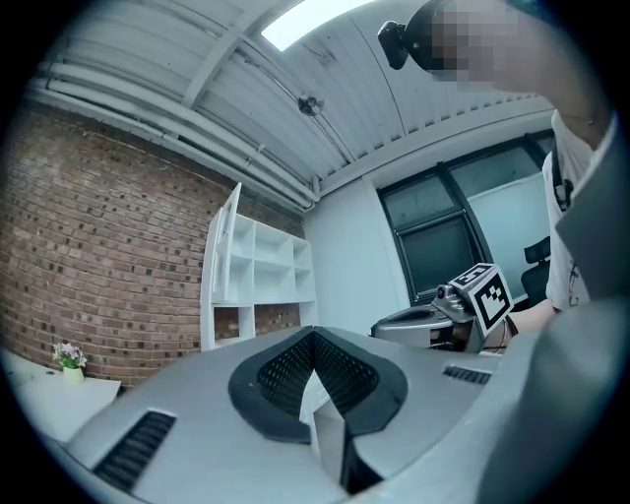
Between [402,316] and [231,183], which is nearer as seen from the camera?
[402,316]

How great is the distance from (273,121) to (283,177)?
1.993ft

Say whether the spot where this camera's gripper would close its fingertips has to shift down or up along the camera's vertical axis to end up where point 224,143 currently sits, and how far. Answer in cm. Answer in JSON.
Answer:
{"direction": "up", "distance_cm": 104.4}

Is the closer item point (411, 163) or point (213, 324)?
point (213, 324)

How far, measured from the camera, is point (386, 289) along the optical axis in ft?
4.461

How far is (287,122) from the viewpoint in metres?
1.225

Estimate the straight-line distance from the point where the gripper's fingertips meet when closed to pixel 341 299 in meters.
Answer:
1.606

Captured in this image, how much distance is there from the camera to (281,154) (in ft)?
5.148

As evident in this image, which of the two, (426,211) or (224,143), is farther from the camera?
(426,211)

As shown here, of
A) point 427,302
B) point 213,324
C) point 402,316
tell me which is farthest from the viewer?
point 427,302

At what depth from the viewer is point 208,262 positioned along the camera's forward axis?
0.859m

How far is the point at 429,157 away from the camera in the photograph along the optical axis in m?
1.353

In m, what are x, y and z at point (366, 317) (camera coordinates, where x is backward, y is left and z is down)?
(-1.405, -0.524, 0.672)

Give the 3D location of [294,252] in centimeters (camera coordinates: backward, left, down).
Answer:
(-167.3, 23.5, 0.6)

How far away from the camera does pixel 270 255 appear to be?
1.483 meters

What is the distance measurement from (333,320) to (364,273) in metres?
0.653

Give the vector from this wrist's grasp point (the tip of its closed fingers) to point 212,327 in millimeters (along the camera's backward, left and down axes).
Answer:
(-568, 583, 367)

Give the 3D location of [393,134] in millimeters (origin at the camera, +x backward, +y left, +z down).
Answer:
(-1377, -927, -1406)

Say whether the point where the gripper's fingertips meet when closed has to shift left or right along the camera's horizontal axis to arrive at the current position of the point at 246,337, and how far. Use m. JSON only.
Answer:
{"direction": "left", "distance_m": 0.498}

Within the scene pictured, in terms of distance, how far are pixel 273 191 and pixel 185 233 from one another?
1054mm

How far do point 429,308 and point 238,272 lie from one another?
1247 mm

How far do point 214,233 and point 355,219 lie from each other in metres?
1.463

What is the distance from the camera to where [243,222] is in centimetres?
112.3

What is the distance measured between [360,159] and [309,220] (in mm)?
1100

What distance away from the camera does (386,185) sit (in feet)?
5.944

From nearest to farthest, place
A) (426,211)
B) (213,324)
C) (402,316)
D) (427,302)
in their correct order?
(402,316) < (213,324) < (427,302) < (426,211)

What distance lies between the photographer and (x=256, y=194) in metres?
1.642
